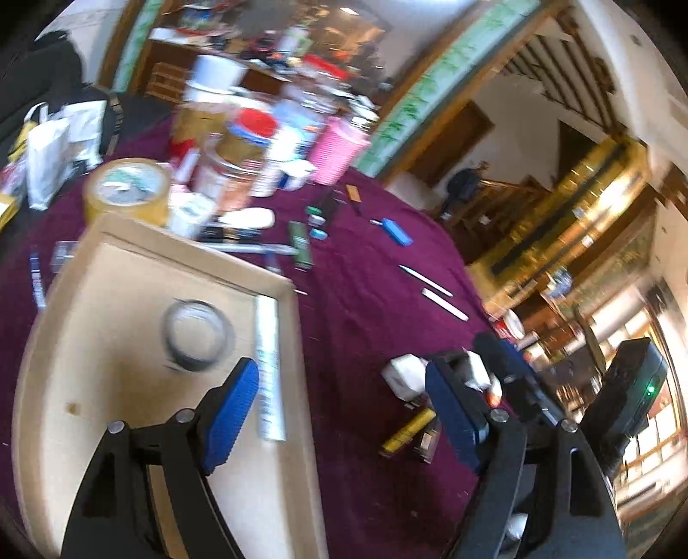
1. How far off is the green marker at 300,245 from whoever took this picture? Use a full sentence.
The camera is separated from the green marker at 300,245 by 0.354 m.
2. How far away does the black tape roll at 195,336 sit from the point where this was shot? Use a full sentence.
The black tape roll at 195,336 lies at roughly 0.198 m from the camera.
3. Is the distance from the camera to the blue lighter at 396,232 smaller than the distance from the camera to the white marker at 268,366? Answer yes or no.
no
4. is the yellow pen at 409,430 nearer to camera compared to the pink cup at 339,150
Answer yes or no.
yes
5. Could you estimate how far the spot at 140,321 is from the camera? Use a full sentence.
Seen from the camera, the spot at 140,321 lies at a depth of 0.169 m.
6. The spot at 241,213 or the spot at 412,452, which one's closer? Use a full sentence.
Comparing the spot at 412,452 with the spot at 241,213, the nearer to the camera is the spot at 412,452.
7. camera to the spot at 235,335 distance pls
Use a full sentence.
The distance from the camera to the spot at 235,335 is 0.226 m.
8. Along the viewing direction, how far away is the big tan tape roll at 127,193? Use a full sentence.
Along the camera's viewing axis, the big tan tape roll at 127,193 is 0.209 m out.
